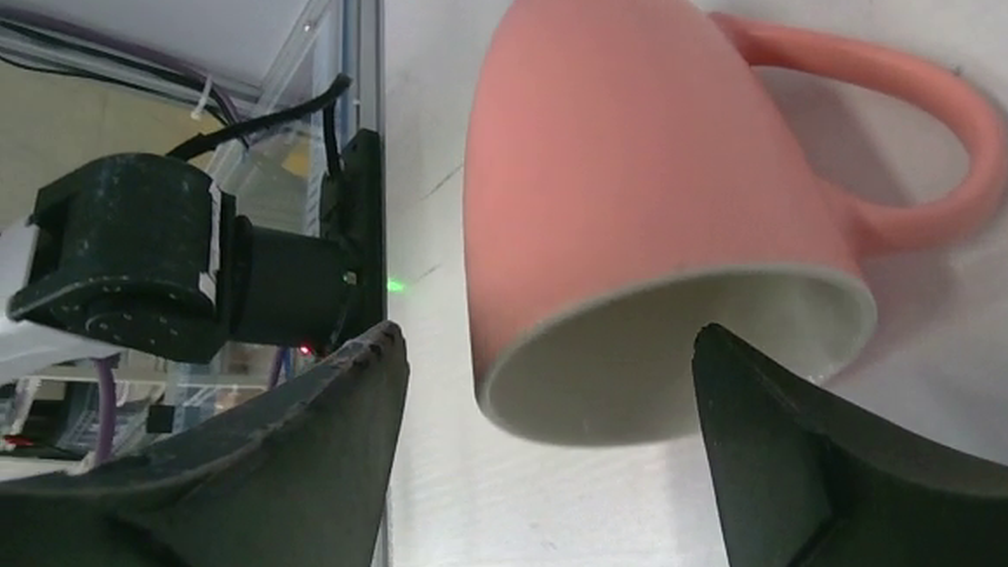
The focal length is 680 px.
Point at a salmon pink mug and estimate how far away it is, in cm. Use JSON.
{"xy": [649, 206], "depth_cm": 11.7}
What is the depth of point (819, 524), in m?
0.08
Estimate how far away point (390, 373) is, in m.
0.13
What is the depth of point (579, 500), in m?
0.22
